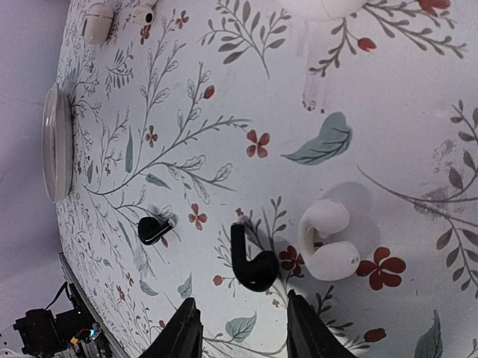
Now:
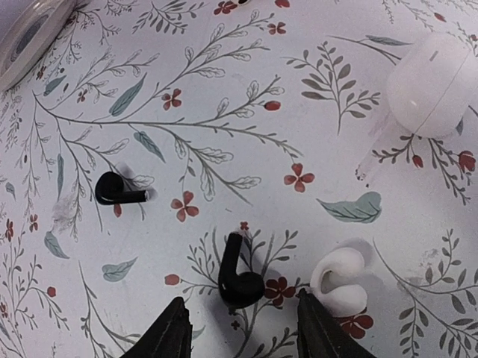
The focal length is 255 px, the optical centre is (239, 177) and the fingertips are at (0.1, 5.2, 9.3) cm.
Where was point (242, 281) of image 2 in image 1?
[252, 267]
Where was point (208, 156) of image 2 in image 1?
[191, 167]
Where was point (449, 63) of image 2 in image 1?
out of view
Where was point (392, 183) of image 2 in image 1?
[349, 91]
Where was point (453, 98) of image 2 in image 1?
out of view
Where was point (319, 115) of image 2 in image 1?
[245, 71]
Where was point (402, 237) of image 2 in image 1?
[394, 147]
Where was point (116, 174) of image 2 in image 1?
[147, 217]
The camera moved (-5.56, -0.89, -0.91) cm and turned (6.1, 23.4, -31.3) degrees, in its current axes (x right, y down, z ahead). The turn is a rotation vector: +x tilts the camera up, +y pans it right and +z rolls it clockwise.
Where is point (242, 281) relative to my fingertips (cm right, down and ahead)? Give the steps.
Match in image 1: (252, 267)
Lens distortion: small
With the camera's turn undone = (252, 267) rotated by (-6.1, -23.4, 31.3) degrees = (80, 271)
Shift in x = 80 - 242 = -162 px
Pixels from centre = 80 - 239 = -159 px
Depth = (focal length * move right - pixels from centre * move ahead) / shift = (255 * (-5.56) - (-159) * (-0.91)) / (-162) = (-1417.8 - 144.69) / (-162) = -1562.49 / (-162) = 9.6 cm
Right of the camera ~ 0.1 cm
Down from the camera ~ 4.2 cm
From the fingertips = (right, down, depth) - fingertips = (0.1, 4.2, 9.6) - (0.1, 5.2, 9.3) = (0.0, -1.0, 0.3) cm
Is that point where the fingertips would close? maybe
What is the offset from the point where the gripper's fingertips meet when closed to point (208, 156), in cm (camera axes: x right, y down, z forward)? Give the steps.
Match in image 1: (191, 167)
Lens distortion: small
With the camera's turn undone = (191, 167) rotated by (-6.1, -23.4, 31.3) degrees = (81, 135)
Shift in x = 81 - 208 = -127 px
Pixels from centre = 81 - 239 = -158 px
Depth = (focal length * move right - pixels from centre * move ahead) / shift = (255 * (-5.56) - (-158) * (-0.91)) / (-127) = (-1417.8 - 143.78) / (-127) = -1561.58 / (-127) = 12.3 cm
Right of the camera = (x - centre x) * depth / focal length = (208 - 239) * 12.3 / 255 = -1.5 cm
Down from the camera = (y - centre y) * depth / focal length = (156 - 177) * 12.3 / 255 = -1.0 cm
From the fingertips = (right, down, depth) - fingertips = (-1.5, -1.0, 12.3) - (0.1, 5.2, 9.3) = (-1.6, -6.2, 3.0) cm
Is that point where the fingertips would close? no
